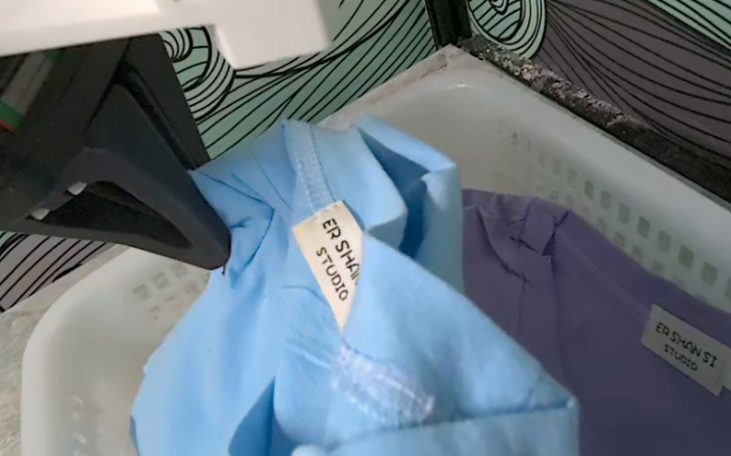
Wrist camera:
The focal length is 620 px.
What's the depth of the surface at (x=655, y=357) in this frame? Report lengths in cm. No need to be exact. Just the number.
30
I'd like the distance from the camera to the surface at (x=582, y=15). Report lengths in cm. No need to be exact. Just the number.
45
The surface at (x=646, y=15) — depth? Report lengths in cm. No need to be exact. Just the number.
40
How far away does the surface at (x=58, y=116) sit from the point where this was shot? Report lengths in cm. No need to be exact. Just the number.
18
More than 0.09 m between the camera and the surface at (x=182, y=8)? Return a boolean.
True
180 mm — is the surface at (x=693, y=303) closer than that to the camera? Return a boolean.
False
